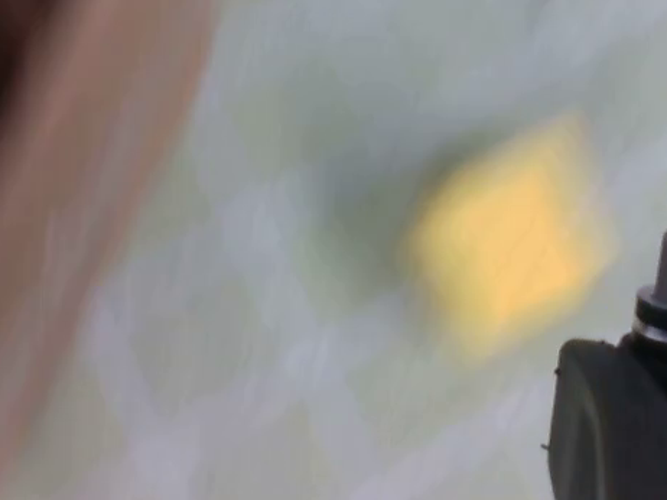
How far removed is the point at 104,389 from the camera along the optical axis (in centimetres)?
26.0

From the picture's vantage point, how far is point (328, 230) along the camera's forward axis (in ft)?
0.876

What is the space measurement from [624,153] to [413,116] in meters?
0.068

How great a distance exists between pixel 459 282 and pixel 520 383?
0.058m

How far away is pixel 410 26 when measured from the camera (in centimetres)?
26.9

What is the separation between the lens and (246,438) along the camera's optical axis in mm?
263

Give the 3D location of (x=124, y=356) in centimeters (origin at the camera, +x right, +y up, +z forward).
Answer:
(-6.2, -3.2, 26.0)

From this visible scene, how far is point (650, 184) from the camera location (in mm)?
277

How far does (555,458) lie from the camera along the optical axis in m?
0.116

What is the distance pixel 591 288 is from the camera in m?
0.274

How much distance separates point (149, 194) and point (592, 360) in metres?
0.179

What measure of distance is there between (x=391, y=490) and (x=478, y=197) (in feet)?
0.314

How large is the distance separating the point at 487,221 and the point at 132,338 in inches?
4.34

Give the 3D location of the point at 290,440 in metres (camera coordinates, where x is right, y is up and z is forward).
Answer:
(-0.013, -0.057, 0.264)

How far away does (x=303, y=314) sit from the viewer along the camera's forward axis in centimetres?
26.6

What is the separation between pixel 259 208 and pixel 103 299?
53mm

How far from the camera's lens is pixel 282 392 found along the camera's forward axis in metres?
0.265

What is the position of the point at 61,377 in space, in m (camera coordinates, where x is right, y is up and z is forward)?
(-0.079, -0.037, 0.256)
